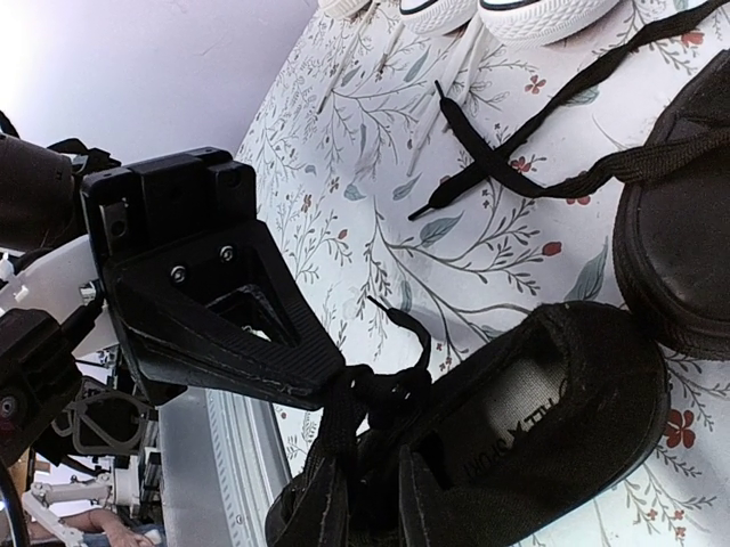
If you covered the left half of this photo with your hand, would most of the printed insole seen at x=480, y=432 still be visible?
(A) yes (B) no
(A)
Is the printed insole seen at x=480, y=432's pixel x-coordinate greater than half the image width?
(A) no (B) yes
(B)
